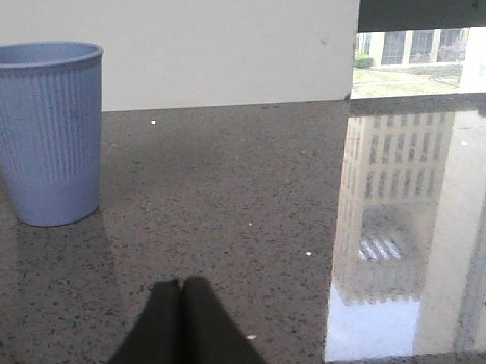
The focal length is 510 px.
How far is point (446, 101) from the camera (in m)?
0.556
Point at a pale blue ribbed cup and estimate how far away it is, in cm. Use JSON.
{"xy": [41, 131], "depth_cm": 29.4}
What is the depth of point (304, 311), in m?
0.246
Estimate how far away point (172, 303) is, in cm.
9.7
